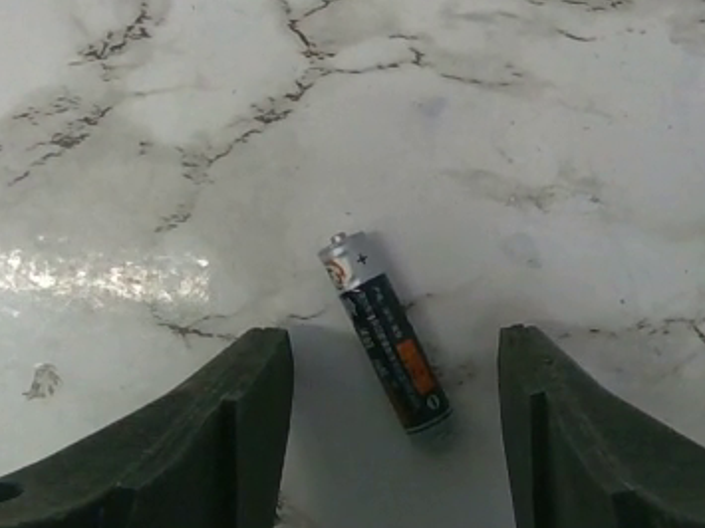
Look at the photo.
aim check on the battery at [356, 270], tolerance 0.03 meters
Answer:
Yes
fingertips to the battery at [356, 270], forward component along the gripper's axis only (m)? Number only.
Answer:
0.010
